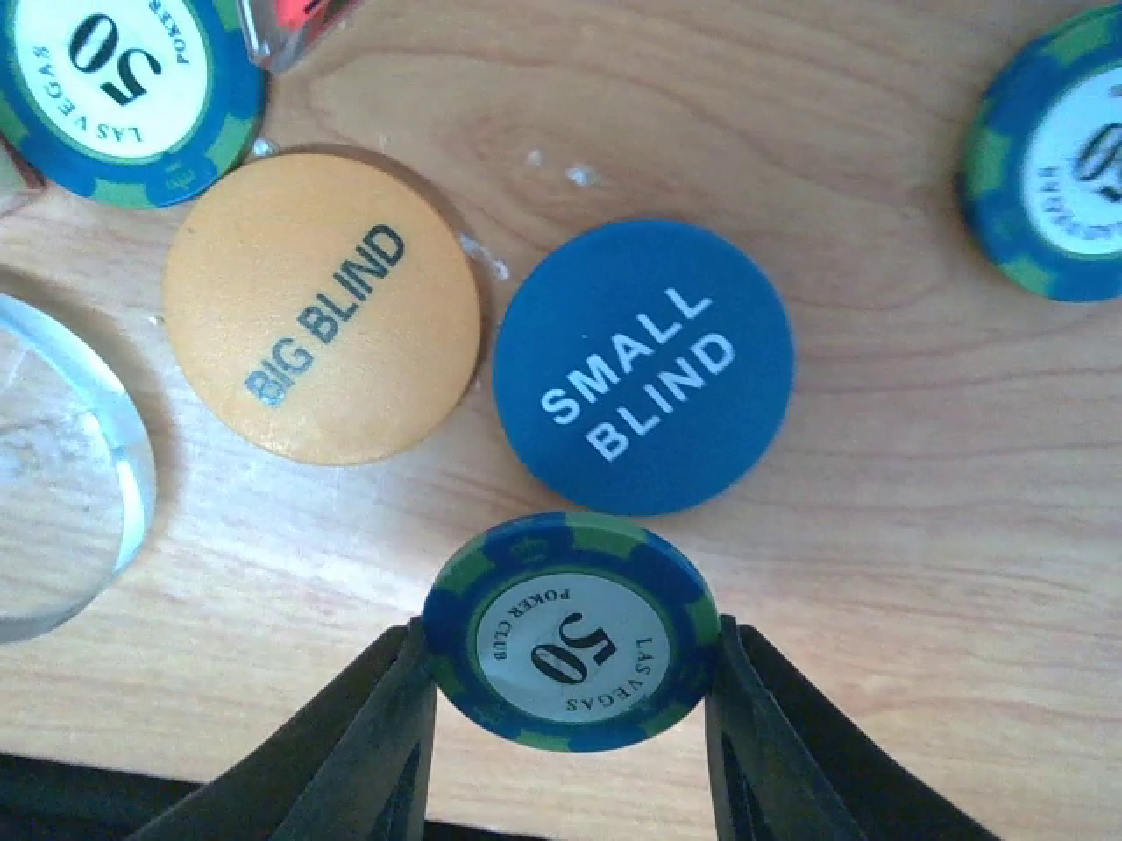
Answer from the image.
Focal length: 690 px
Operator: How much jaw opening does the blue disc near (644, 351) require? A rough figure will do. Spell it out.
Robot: Forty-eight millimetres
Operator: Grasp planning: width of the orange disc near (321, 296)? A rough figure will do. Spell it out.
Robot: Forty-eight millimetres
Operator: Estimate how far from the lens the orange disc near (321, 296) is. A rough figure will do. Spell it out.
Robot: One hundred four millimetres
